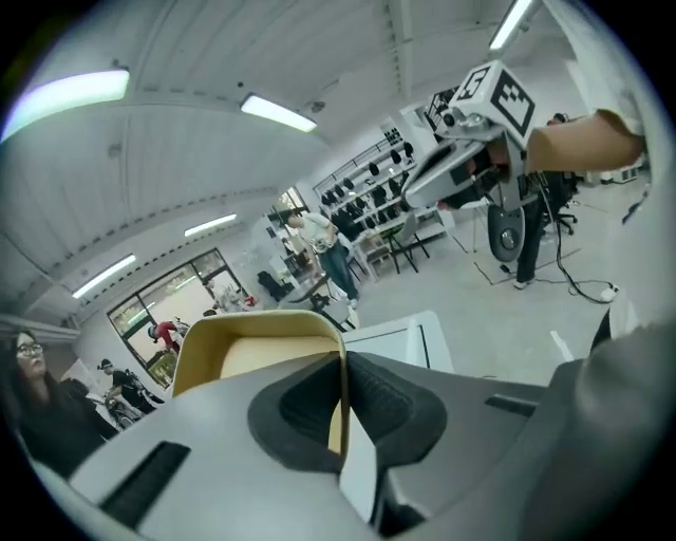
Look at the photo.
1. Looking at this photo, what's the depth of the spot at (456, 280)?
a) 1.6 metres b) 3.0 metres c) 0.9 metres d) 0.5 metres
a
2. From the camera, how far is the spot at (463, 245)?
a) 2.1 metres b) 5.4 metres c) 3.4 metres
a
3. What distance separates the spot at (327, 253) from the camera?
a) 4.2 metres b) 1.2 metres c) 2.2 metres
c
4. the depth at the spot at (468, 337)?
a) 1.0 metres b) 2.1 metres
a
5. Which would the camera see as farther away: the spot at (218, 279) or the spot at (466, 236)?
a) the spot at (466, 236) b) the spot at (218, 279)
b
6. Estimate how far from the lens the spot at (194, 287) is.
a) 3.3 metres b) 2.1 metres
a
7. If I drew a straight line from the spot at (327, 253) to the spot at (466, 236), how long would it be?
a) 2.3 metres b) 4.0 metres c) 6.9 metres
a
